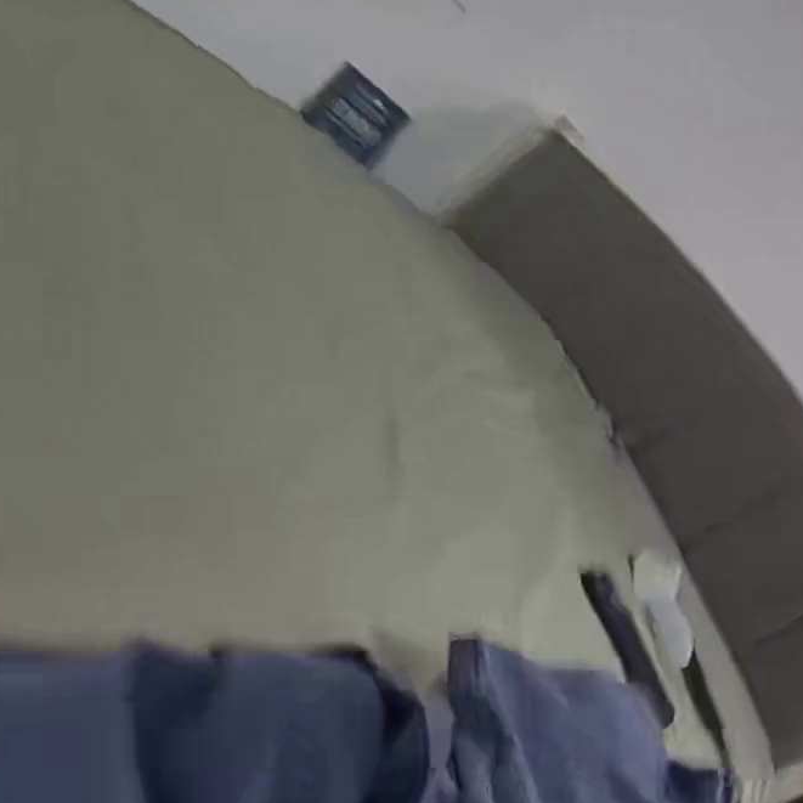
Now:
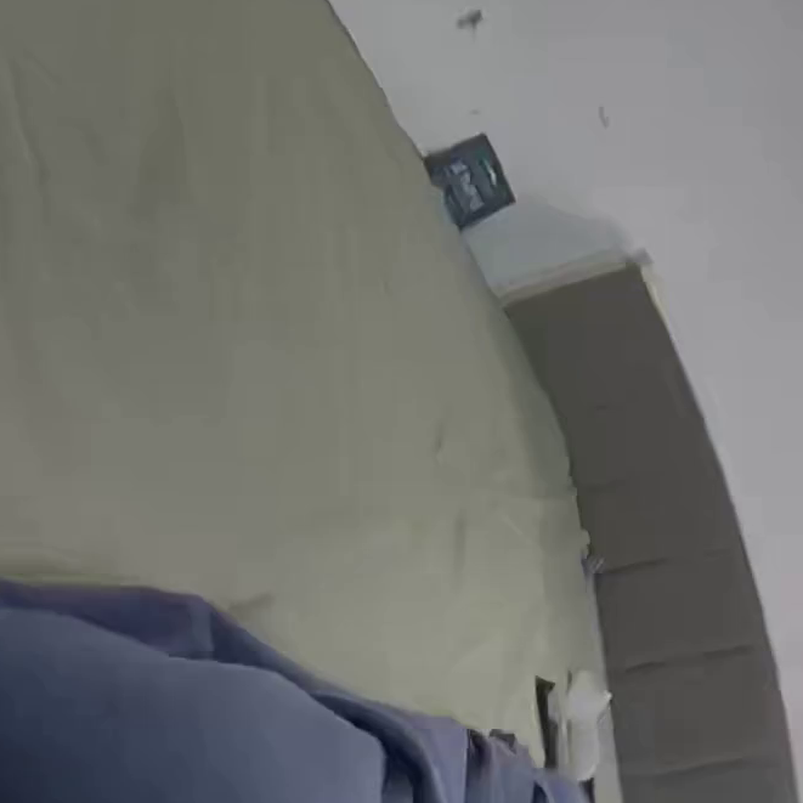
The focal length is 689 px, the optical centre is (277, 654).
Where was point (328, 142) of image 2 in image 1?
[105, 108]
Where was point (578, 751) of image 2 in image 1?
[665, 635]
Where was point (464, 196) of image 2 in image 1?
[356, 131]
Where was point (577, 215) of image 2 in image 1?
[482, 108]
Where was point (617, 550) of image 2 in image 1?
[645, 420]
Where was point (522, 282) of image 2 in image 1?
[454, 192]
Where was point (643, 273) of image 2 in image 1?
[568, 139]
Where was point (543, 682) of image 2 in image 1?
[592, 575]
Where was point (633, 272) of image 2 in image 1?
[558, 141]
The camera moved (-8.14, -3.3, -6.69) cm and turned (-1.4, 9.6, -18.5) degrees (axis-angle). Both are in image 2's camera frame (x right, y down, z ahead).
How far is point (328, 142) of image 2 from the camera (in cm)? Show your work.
In image 1: (105, 108)
Lens distortion: too large to triangulate
Depth ≈ 38.6 cm
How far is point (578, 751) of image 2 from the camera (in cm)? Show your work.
In image 1: (665, 635)
Lens distortion: too large to triangulate
Depth ≈ 76.6 cm
